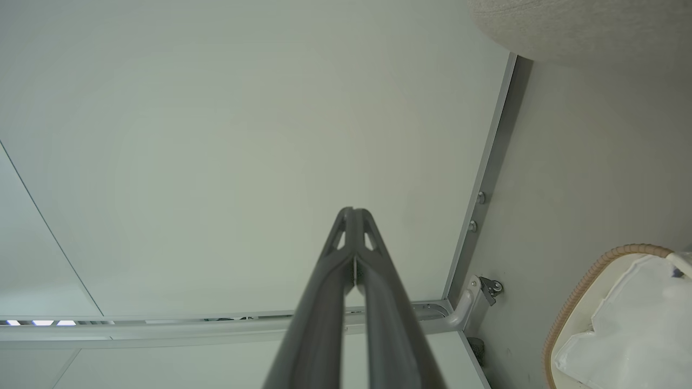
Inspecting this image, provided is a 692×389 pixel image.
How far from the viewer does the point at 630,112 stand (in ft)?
1.333

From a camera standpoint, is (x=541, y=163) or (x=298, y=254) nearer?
(x=541, y=163)

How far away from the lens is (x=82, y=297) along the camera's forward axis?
0.779 metres

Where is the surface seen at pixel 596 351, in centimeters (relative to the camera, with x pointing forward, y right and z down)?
(37.4, 37.2, 23.4)

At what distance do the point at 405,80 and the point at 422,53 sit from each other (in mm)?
63

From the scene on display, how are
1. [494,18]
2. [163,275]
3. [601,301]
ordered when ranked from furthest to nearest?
[163,275] → [601,301] → [494,18]

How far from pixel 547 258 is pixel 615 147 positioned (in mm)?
268

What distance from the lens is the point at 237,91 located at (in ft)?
1.870

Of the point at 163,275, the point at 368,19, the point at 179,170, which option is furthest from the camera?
the point at 163,275

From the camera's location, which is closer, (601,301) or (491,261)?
(601,301)

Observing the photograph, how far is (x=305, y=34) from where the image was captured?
1.756 feet

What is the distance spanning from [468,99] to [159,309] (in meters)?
1.102

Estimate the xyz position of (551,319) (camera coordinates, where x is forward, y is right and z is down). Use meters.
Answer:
(0.570, 0.453, 0.278)

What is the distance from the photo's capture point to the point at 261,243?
75.9cm

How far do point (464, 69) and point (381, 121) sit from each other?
211 millimetres

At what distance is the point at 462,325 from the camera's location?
2.614 feet

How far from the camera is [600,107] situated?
1.494ft

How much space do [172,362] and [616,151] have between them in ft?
3.729

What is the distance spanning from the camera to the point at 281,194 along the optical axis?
0.696 metres

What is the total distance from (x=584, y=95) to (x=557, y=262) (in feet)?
1.110

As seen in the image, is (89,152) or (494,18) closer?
(494,18)

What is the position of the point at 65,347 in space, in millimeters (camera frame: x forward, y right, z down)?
(740, -838, 459)

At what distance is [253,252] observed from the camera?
77.1 centimetres
